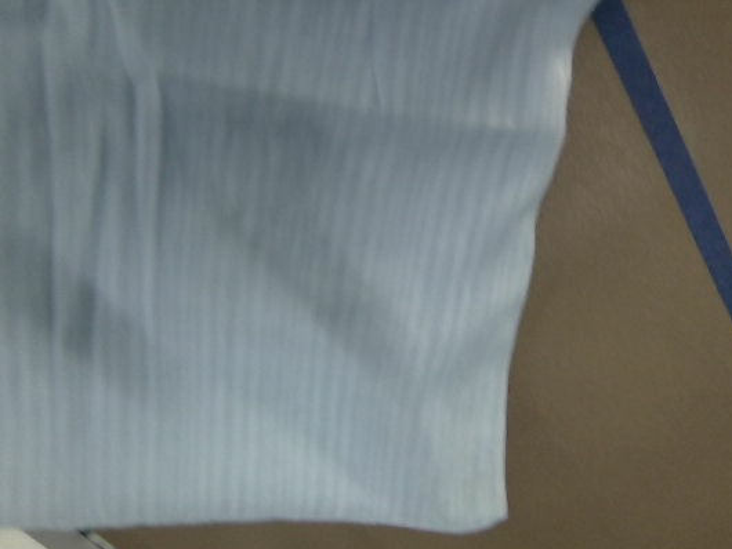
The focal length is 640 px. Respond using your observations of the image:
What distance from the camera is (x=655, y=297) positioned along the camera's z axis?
22.2 centimetres

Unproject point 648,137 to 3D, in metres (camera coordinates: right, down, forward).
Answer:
(0.090, -0.044, 0.201)

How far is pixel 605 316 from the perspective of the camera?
0.736ft

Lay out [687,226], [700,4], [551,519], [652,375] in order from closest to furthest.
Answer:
1. [700,4]
2. [687,226]
3. [652,375]
4. [551,519]

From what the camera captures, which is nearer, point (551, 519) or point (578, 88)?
point (578, 88)

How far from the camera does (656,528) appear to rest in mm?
262

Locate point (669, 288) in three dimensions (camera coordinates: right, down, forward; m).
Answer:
(0.106, 0.005, 0.221)

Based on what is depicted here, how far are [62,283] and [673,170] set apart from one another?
202mm

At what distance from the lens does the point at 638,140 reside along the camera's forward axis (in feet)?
0.662

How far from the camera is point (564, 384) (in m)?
0.234

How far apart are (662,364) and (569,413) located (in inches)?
1.48

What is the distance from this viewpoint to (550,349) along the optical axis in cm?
22.8

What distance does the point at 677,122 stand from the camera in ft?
0.655

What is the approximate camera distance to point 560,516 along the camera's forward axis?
257mm

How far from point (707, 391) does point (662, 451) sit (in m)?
0.030

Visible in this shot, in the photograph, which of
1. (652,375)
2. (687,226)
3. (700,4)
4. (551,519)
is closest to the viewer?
(700,4)

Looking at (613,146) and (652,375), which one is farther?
(652,375)

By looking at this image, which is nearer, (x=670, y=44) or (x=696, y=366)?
(x=670, y=44)

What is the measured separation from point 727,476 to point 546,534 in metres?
0.075

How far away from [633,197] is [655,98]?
3.2cm

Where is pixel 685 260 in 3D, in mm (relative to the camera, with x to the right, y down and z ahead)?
(110, -5, 217)

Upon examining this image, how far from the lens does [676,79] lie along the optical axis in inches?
7.64

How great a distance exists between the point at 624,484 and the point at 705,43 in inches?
6.51
